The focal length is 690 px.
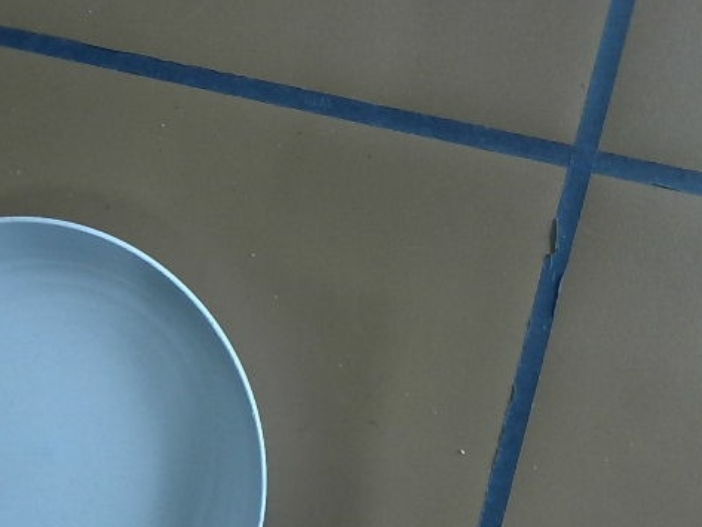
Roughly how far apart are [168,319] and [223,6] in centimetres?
15.0

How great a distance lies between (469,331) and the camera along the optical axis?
0.315m

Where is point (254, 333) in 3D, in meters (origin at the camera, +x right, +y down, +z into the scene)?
(-0.046, 0.033, 0.325)

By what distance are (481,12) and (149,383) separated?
0.756ft

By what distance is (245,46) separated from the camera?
1.044 ft

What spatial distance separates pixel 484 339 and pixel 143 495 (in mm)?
177

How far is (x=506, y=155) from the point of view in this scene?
31.1cm

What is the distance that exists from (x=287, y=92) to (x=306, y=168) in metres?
0.037

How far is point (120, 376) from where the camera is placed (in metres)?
0.325

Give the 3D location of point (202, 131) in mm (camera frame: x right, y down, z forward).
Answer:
(-71, -63, 322)

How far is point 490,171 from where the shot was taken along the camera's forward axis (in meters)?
0.312

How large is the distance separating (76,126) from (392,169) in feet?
0.508

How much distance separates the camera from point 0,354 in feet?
1.071

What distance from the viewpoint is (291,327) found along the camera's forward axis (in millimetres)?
323

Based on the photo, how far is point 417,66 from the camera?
312 millimetres

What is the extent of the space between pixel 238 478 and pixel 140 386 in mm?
64

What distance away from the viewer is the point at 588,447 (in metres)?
0.314

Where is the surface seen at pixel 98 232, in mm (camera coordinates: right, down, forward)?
(-113, -14, 301)
